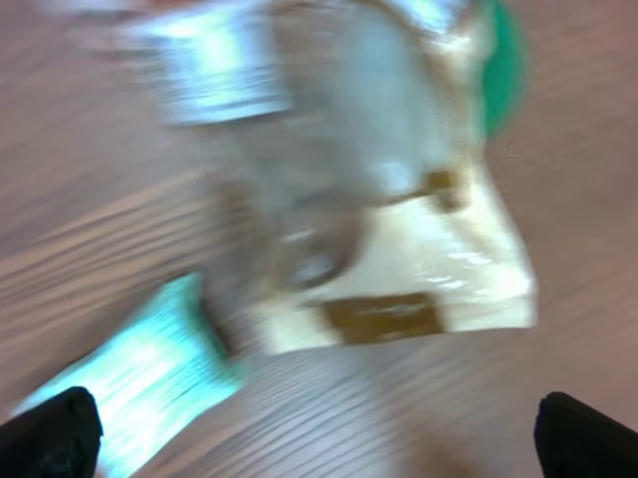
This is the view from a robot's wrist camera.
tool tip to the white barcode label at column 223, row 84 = 7.9 in
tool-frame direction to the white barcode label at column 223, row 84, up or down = up
